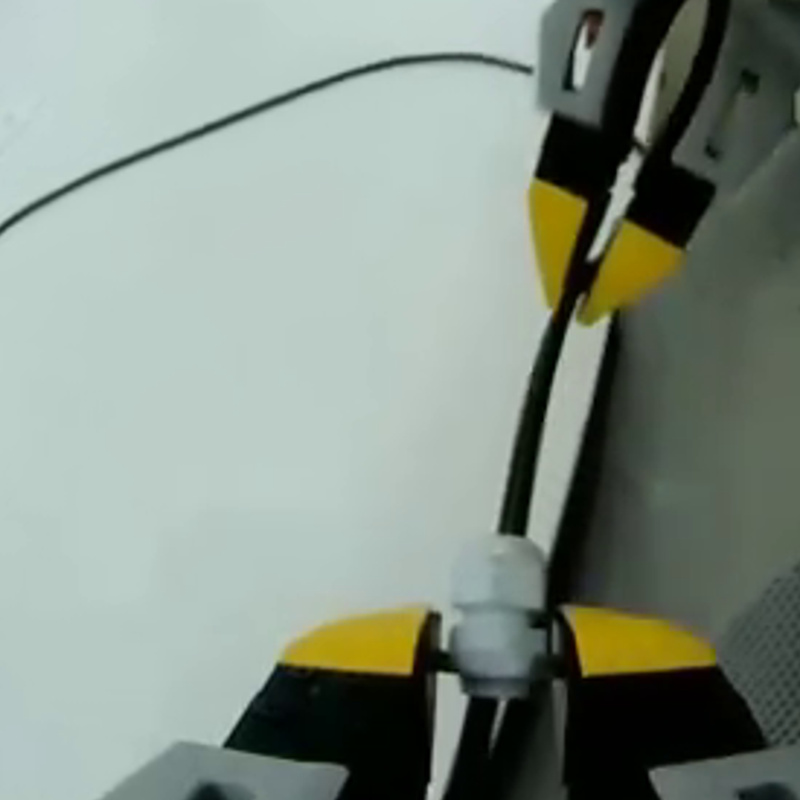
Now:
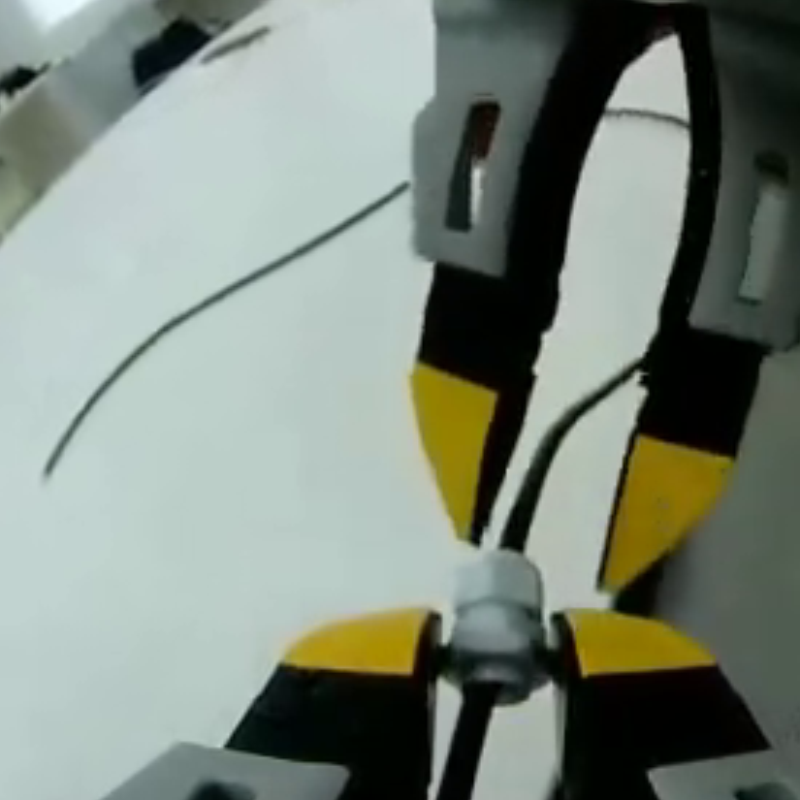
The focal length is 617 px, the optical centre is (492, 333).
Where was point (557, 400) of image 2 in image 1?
[480, 343]
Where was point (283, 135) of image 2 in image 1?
[180, 3]
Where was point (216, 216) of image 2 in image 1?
[94, 87]
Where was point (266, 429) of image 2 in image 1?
[129, 346]
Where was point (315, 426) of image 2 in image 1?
[188, 347]
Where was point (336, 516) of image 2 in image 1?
[211, 463]
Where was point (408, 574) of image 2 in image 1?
[300, 543]
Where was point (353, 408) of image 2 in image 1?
[234, 329]
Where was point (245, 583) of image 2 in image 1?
[104, 539]
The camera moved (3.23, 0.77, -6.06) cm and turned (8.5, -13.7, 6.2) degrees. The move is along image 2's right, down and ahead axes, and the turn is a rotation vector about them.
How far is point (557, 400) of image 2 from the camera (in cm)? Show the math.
Same point in image 1: (480, 343)
Lens distortion: small
Corrected for the turn = (480, 343) rotated by (-8.5, 13.7, -6.2) degrees = (637, 430)
Parallax in x = 637 − 557 = 80 px
Pixels from centre = 637 − 492 = 145 px
Depth = (focal length × move right − pixels from centre × move ahead) ÷ parallax = (617 × 3.23 − 145 × (-6.06)) ÷ 80 = (1992.91 − (-878.7)) ÷ 80 = 2871.61 ÷ 80 = 35.9 cm
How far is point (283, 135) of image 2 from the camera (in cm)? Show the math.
Same point in image 1: (180, 3)
Lens distortion: too large to triangulate
Estimated depth ≈ 72.5 cm
